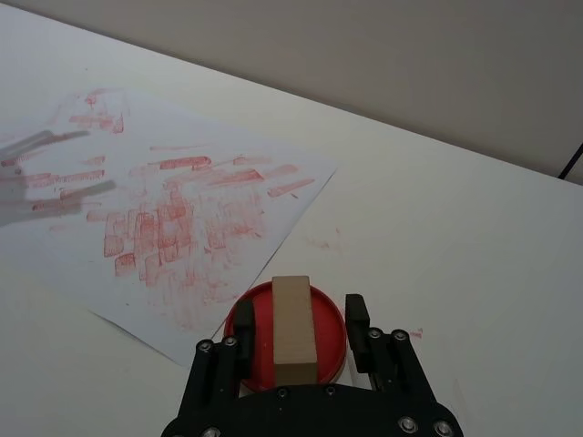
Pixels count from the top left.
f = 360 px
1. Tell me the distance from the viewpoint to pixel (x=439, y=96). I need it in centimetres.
34.5 centimetres.
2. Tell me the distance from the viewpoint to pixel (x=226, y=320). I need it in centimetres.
18.8 centimetres.
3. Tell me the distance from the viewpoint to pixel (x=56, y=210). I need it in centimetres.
25.3 centimetres.
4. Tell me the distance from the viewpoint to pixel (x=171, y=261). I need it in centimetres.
22.8 centimetres.
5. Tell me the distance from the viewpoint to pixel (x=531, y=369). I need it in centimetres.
19.1 centimetres.
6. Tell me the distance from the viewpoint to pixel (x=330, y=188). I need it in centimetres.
28.7 centimetres.
